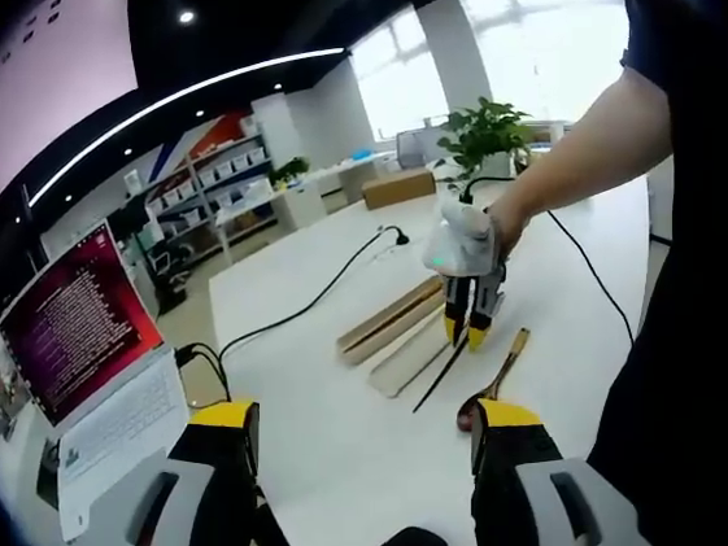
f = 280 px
Of the cutlery case @ (388, 332) and the white table @ (321, 419), the more distant from the viewpoint is the cutlery case.
The z-distance from the camera to the spot at pixel (205, 180) is 4.5 m.
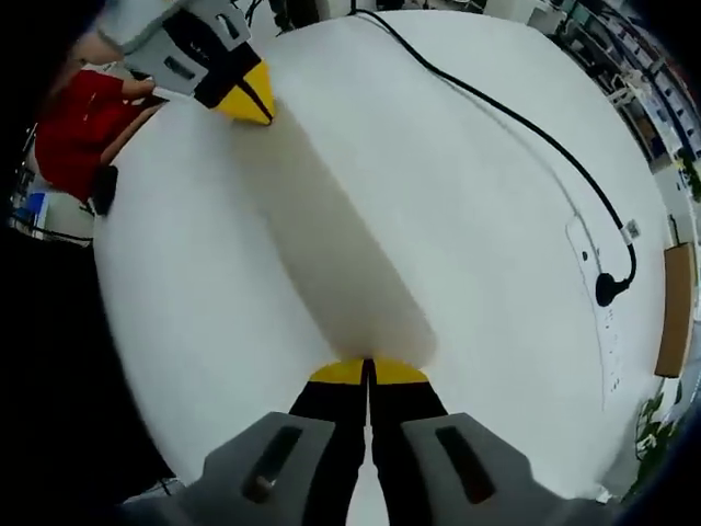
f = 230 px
Of the spot at pixel (356, 152) and the spot at pixel (422, 361), the more distant from the viewpoint is the spot at pixel (356, 152).
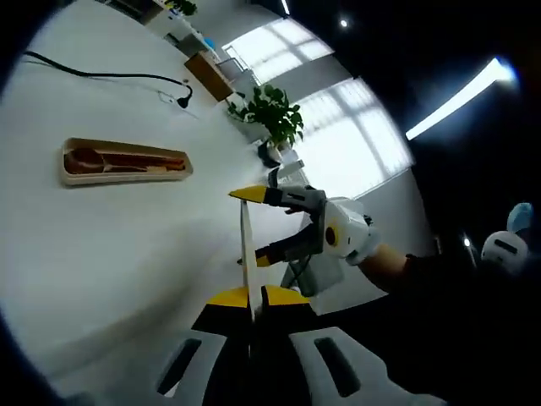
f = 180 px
Of the spot at pixel (120, 194) and the potted plant @ (272, 114), the more distant from the viewpoint is the potted plant @ (272, 114).
